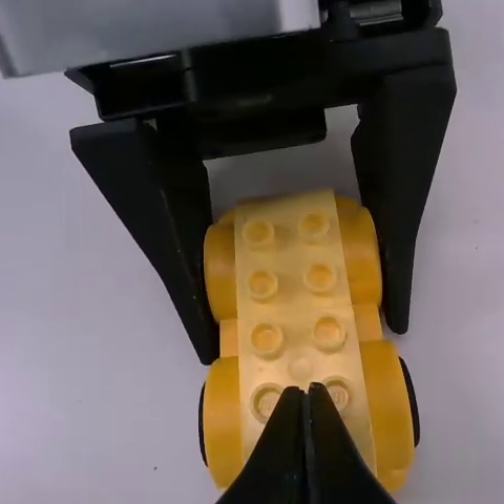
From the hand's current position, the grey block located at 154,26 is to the left.
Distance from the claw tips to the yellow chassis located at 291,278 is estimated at 3.6 centimeters.
